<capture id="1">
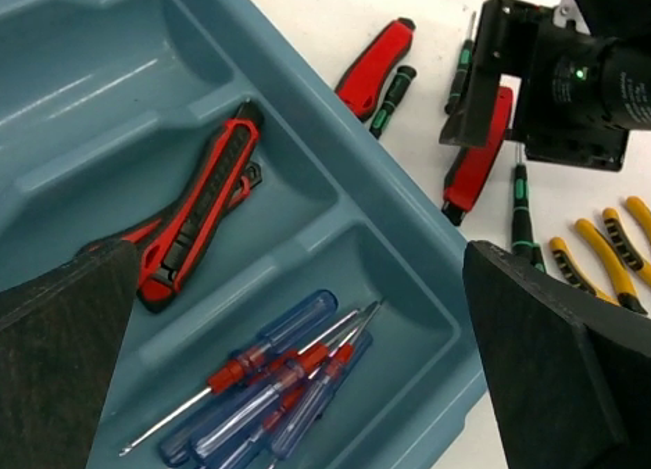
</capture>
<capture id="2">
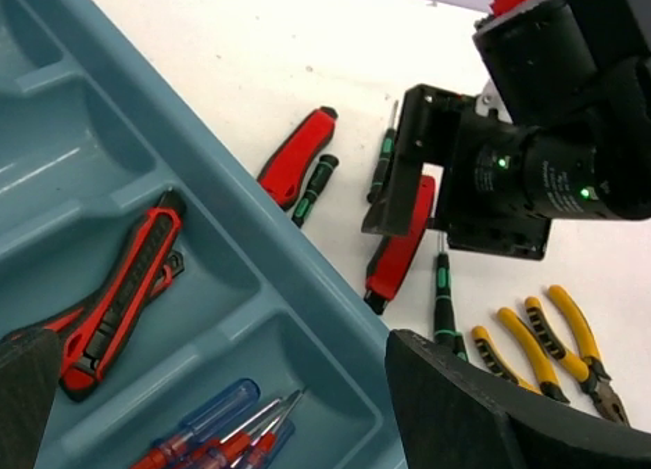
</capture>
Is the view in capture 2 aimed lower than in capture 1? no
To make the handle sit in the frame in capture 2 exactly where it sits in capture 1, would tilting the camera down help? yes
